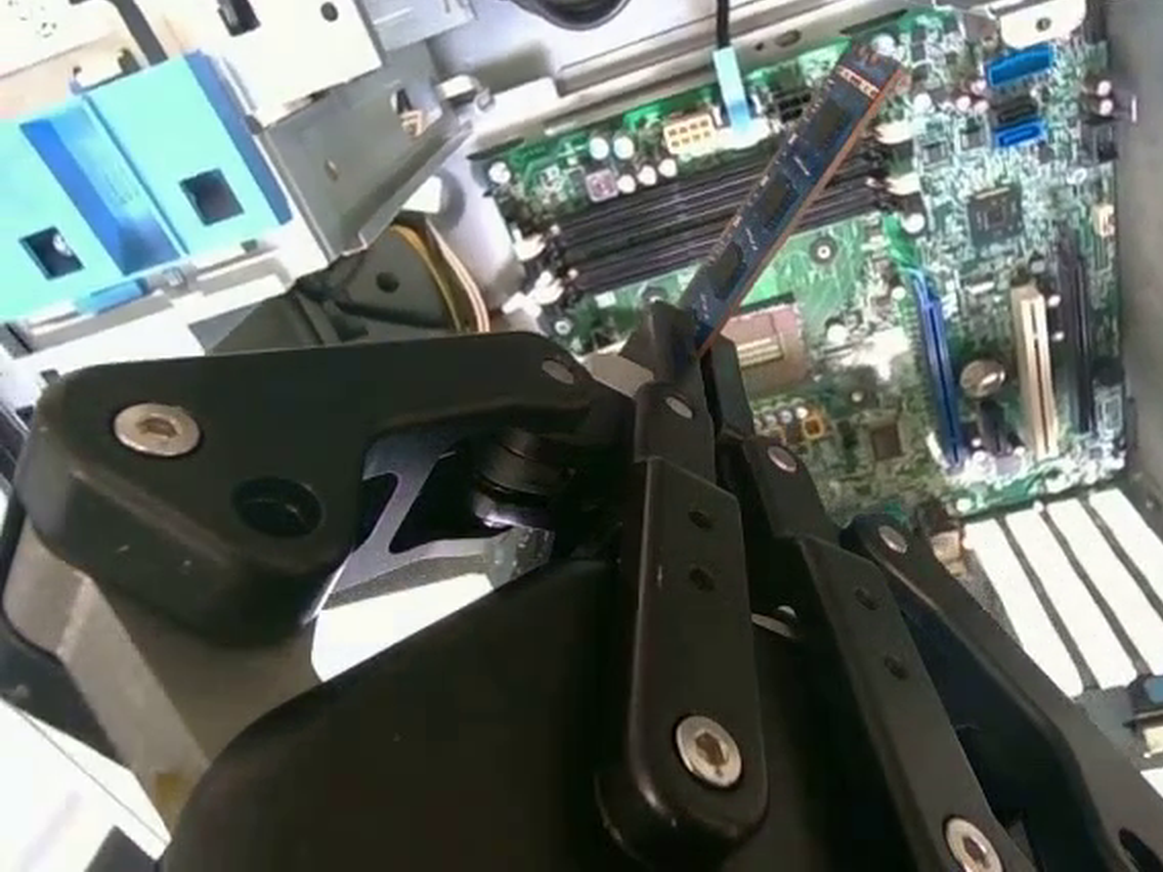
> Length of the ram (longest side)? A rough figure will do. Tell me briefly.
About 6 cm.
